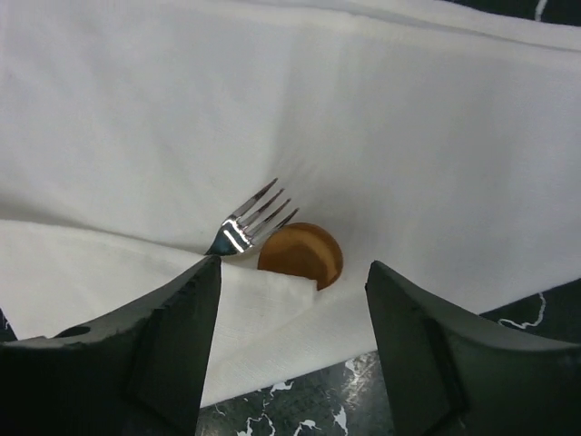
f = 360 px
Which way, and how far, should the hand shift sideways to be centered on the silver fork located at column 234, row 238? Answer: 3.3 centimeters left.
Which way, and how far, should the hand shift sideways to be centered on the cloth located at column 418, row 129? Answer: 6.4 centimeters right.
Determine the axial distance between the fingertips and the cloth located at column 418, row 129. Answer: Around 6.7 centimeters.
